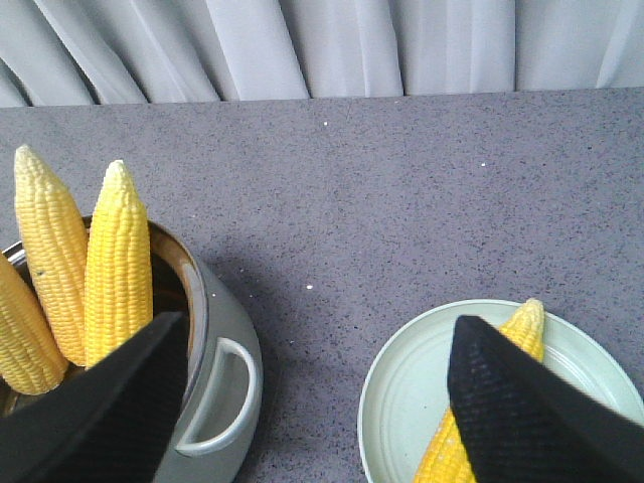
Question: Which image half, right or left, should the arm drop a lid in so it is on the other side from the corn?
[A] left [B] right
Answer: B

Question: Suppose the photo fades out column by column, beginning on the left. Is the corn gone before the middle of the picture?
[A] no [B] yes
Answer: B

